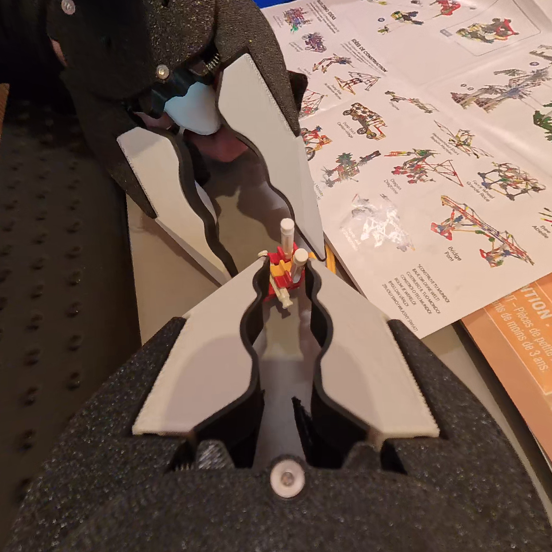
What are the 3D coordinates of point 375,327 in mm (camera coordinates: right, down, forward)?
(31, 16, 88)

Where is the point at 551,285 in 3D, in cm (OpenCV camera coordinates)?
(14.4, 0.5, 14.5)

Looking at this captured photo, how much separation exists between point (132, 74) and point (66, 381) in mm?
155

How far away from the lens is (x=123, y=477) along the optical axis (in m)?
0.05

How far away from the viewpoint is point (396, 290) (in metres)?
0.16

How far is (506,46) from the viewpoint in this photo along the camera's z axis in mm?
260

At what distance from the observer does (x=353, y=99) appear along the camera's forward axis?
9.44 inches

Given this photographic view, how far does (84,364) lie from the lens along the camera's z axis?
0.16 meters

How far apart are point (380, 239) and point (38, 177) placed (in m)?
0.26

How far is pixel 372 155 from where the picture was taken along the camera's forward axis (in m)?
0.20

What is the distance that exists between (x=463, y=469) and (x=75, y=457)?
0.07 m

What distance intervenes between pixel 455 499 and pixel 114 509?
5.8 centimetres

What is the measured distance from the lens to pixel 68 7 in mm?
136

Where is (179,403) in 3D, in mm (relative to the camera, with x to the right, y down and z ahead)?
(-22, 30, 67)

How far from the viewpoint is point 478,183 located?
0.18 meters

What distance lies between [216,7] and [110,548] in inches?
7.02

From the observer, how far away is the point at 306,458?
13.8 centimetres

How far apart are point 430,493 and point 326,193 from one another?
17.7 centimetres
